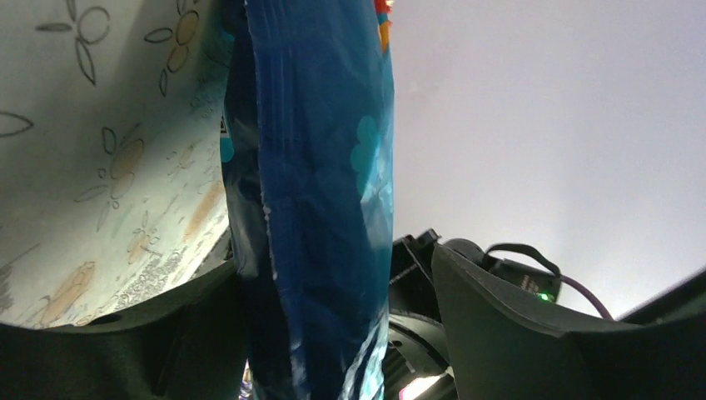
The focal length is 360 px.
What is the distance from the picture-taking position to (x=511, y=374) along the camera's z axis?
0.07 meters

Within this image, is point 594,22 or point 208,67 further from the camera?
point 594,22

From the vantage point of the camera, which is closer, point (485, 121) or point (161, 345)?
point (161, 345)

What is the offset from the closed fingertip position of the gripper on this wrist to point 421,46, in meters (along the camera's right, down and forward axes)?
(0.127, -0.314, 0.518)

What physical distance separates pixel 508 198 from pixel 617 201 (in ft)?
0.76

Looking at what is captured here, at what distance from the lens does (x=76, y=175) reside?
0.07 m

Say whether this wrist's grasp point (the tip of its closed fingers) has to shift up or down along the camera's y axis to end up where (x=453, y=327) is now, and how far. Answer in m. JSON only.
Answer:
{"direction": "down", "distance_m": 0.022}

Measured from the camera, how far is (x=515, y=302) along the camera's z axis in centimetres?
8.5

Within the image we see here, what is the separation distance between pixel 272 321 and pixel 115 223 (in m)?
0.06

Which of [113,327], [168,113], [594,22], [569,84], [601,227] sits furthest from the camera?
[601,227]

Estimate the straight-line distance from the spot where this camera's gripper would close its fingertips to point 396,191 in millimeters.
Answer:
698

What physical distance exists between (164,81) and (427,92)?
2.227 feet

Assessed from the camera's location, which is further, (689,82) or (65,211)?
(689,82)

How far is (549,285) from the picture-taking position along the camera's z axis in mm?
307

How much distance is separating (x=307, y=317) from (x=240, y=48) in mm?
67

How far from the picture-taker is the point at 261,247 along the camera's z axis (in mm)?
94

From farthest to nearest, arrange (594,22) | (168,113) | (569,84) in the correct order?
(569,84) > (594,22) > (168,113)

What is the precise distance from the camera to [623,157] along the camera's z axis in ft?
2.39

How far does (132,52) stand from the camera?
71 mm

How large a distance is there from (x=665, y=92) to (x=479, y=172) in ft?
1.17

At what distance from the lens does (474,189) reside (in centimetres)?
80.9

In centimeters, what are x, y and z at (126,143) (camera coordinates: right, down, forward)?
(-5.6, -1.5, 8.7)

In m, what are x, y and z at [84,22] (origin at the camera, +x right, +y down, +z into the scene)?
(-0.043, -0.029, 0.056)

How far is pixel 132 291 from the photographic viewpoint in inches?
6.28

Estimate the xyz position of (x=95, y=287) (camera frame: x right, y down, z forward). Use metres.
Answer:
(-0.085, 0.027, 0.116)

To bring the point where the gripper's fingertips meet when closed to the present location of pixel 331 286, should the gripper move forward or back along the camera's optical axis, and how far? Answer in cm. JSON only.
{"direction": "back", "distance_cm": 5.7}
